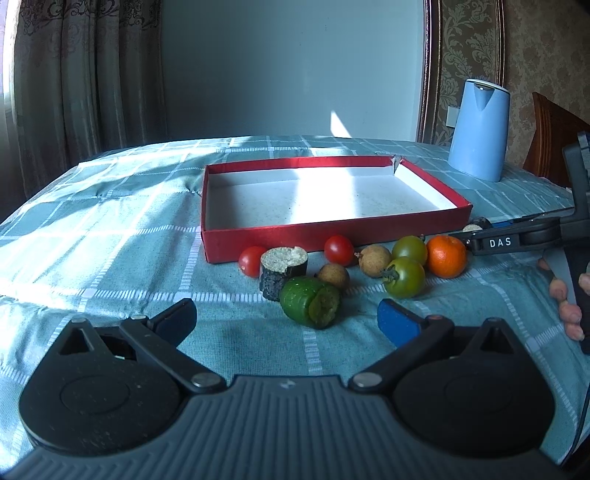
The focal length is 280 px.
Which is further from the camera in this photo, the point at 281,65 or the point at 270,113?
the point at 270,113

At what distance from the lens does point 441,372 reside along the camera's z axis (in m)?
0.057

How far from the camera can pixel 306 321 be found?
16.3 cm

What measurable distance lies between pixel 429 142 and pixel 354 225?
3.304 feet

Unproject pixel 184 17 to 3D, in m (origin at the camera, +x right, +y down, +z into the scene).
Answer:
(-0.498, -1.046, 0.952)

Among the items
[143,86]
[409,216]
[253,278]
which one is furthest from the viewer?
[143,86]

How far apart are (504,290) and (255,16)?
1313 millimetres

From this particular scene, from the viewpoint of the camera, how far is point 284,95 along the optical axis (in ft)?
3.672

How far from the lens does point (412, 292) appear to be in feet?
0.625

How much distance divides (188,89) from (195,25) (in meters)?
0.338

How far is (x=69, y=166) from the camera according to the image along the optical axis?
0.712 metres

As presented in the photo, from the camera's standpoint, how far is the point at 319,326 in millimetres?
165

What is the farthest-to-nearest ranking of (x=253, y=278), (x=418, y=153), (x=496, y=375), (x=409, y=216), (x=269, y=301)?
(x=418, y=153) → (x=409, y=216) → (x=253, y=278) → (x=269, y=301) → (x=496, y=375)

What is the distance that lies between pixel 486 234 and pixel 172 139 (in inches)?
56.09

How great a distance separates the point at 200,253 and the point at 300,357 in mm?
144

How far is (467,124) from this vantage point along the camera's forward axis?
49.6 cm

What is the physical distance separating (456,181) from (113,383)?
22.56 inches

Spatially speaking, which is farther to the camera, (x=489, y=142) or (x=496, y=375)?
(x=489, y=142)

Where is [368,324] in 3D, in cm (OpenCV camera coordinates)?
(5.4, 6.0, 17.0)

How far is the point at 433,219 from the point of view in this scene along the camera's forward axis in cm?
26.9

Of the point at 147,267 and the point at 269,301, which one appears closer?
the point at 269,301

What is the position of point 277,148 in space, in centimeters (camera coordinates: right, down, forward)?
(-2.0, -17.8, 55.9)

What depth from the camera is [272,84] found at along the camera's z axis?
110.0 cm
